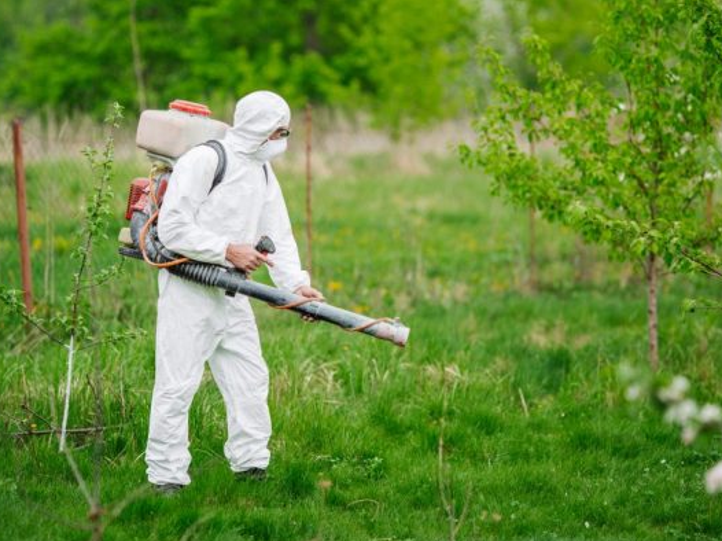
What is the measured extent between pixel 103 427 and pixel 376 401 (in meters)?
2.68

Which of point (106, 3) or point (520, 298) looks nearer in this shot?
point (520, 298)

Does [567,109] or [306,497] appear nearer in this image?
[306,497]

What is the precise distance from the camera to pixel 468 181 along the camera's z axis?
127ft

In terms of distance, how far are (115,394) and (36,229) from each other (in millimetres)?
9247

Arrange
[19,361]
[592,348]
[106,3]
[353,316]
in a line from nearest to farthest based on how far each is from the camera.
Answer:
[353,316], [19,361], [592,348], [106,3]

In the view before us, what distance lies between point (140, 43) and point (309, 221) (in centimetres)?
4934

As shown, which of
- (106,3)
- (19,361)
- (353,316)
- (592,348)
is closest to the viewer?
(353,316)

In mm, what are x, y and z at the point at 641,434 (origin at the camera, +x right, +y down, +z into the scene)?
(1851, 1082, 11907)

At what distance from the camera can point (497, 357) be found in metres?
14.4

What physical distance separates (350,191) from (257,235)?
2521cm

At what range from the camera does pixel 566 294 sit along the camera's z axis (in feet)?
63.9

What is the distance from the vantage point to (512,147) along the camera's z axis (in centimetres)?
1353

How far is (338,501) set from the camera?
961 cm

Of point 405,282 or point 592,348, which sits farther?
point 405,282

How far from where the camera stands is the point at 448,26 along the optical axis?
52740mm

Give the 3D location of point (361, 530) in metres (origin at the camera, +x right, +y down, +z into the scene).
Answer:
(0.00, 1.29, 8.93)

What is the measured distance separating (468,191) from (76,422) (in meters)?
24.9

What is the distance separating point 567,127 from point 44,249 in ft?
22.7

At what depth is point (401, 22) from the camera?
49875 millimetres

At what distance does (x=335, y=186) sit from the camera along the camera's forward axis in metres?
36.6

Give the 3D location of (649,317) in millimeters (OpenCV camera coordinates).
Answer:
(2197, 360, 13723)

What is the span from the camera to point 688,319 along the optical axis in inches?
637
